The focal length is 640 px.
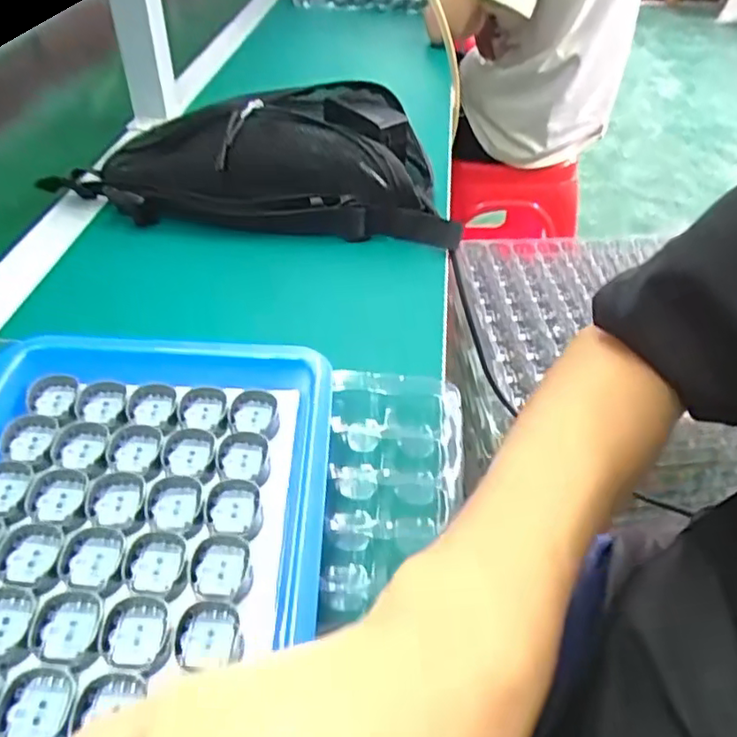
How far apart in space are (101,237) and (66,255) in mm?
36

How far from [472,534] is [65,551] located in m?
0.172

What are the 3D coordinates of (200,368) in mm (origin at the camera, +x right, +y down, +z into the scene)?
(-92, 0, 350)

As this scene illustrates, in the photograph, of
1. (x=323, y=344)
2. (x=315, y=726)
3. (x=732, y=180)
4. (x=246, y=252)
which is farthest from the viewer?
(x=732, y=180)

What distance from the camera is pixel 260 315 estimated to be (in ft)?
1.883

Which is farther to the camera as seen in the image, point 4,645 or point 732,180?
point 732,180

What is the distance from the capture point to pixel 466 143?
3.623 ft

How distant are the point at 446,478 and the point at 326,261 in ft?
0.857

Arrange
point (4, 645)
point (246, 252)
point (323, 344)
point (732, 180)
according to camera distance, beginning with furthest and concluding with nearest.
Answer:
point (732, 180)
point (323, 344)
point (246, 252)
point (4, 645)

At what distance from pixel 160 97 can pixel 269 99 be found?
203mm

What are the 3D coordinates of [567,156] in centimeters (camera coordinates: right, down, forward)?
(35.7, -37.9, 114.7)

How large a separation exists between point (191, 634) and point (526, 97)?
39.86 inches

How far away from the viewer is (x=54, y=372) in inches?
13.48

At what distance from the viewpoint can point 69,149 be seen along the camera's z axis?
26.77 inches

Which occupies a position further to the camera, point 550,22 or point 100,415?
point 550,22

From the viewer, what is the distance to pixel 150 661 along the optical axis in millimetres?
243

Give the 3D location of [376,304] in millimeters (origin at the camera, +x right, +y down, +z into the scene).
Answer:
(7, -56, 557)

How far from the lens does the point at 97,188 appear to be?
0.537m

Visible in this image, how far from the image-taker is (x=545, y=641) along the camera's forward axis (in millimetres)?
184

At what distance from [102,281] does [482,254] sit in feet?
1.415

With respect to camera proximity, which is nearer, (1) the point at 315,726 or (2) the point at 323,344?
(1) the point at 315,726

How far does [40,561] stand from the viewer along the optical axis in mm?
269

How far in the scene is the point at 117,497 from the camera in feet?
0.964
